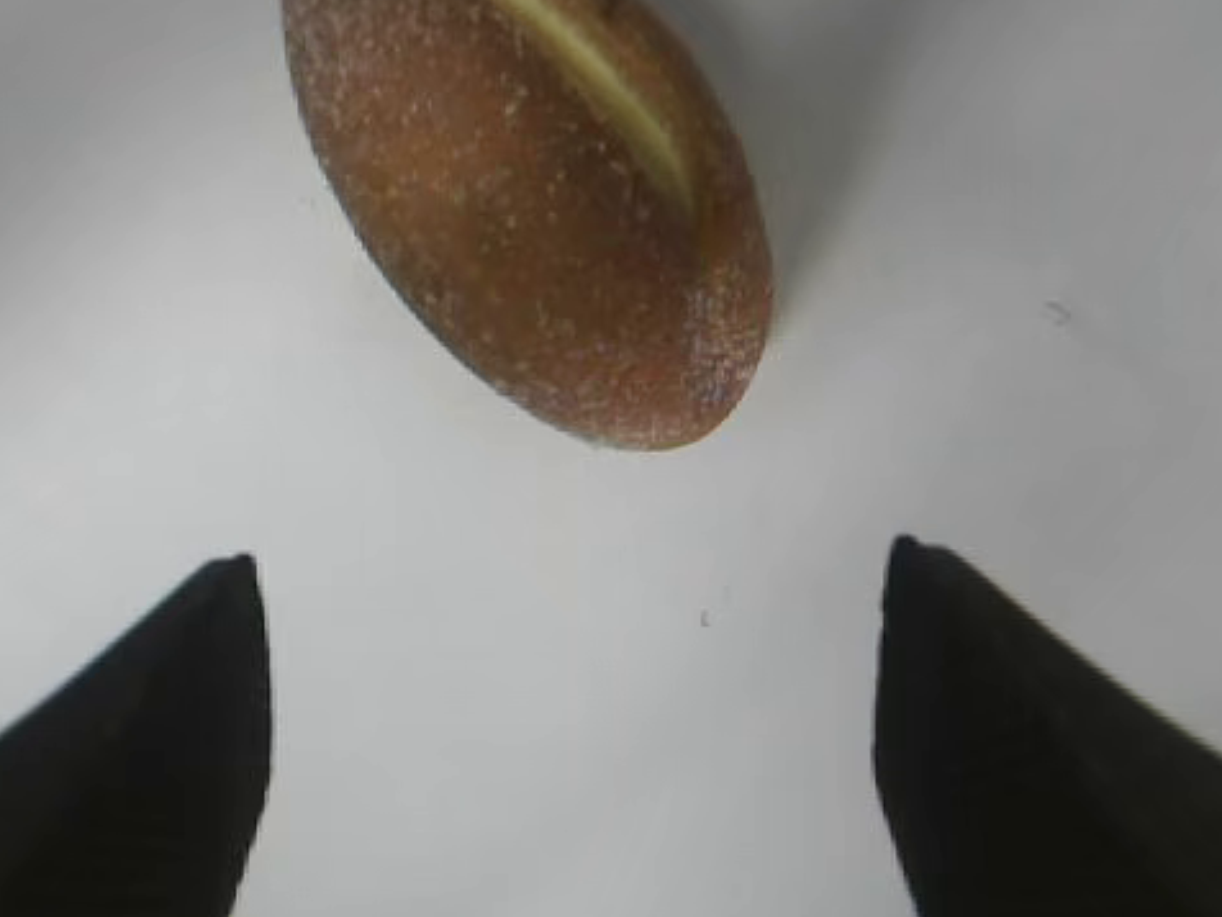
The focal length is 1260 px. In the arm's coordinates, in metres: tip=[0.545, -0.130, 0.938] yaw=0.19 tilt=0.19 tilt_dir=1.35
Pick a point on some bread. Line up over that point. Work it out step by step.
Bread: pixel (535, 165)
Where the gripper would land: (519, 386)
Offset right in the image ≈ 0.003 m
Offset up in the image ≈ 0.037 m
Image right, in the arm's axes = (cos(yaw), sin(yaw)) = (cos(0.19), sin(0.19)) = (0.982, 0.189)
Image up, in the arm's axes = (-sin(yaw), cos(yaw)) = (-0.189, 0.982)
Move = offset right × image right + offset up × image up = 0.003 × (0.982, 0.189) + 0.037 × (-0.189, 0.982) = (-0.004, 0.037) m
New position = tip + move = (0.545, -0.130) + (-0.004, 0.037) = (0.541, -0.093) m
Distance to move = √((-0.004)² + 0.037²) = 0.037 m
Lined up already (within 0.02 m)? 0.037 ≥ 0.02, so no
